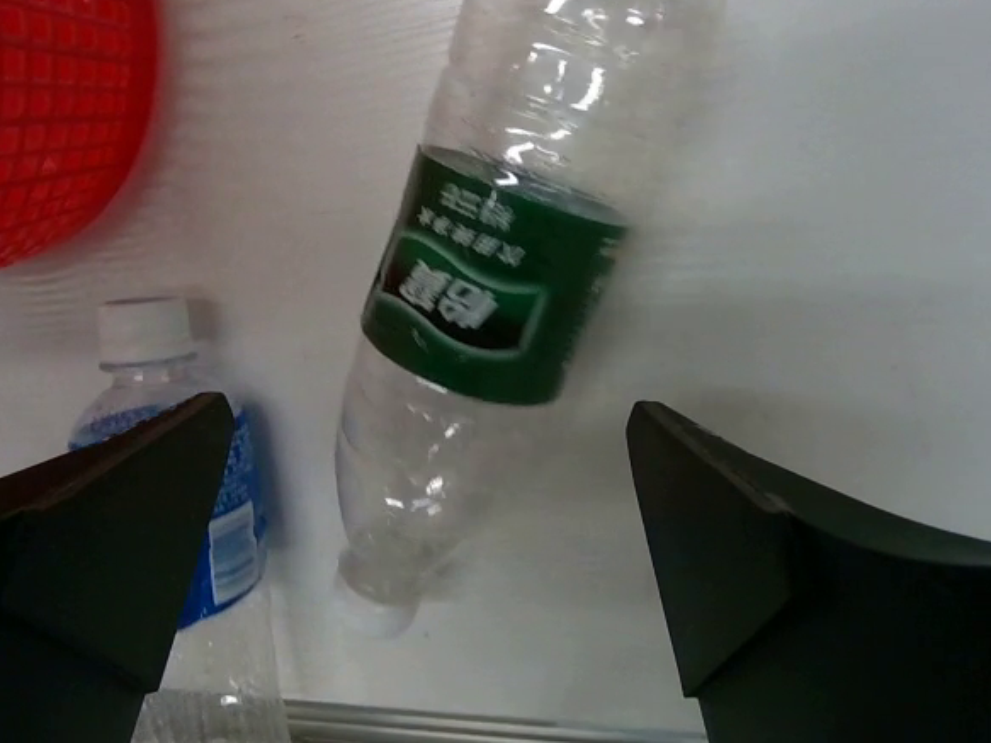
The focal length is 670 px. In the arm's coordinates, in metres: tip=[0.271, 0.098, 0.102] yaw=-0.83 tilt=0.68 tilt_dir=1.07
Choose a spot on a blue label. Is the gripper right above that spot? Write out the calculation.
Blue label: at (230, 560)
Spot straight below the gripper: (456, 385)
Error right in the image: about -0.092 m
Error up in the image: about -0.084 m
Image right, in the arm's axes = (cos(yaw), sin(yaw)) = (cos(-0.83), sin(-0.83)) = (0.675, -0.738)
Image up, in the arm's axes = (-sin(yaw), cos(yaw)) = (0.738, 0.675)
Move = error right * image right + error up * image up = -0.092 * (0.675, -0.738) + (-0.084) * (0.738, 0.675) = (-0.124, 0.011) m
Goal = tip + move = (0.271, 0.098) + (-0.124, 0.011) = (0.147, 0.109) m
Length of the move = sqrt((-0.124)^2 + 0.011^2) = 0.124 m
Lined up (within 0.02 m)? 0.124 >= 0.02, so no
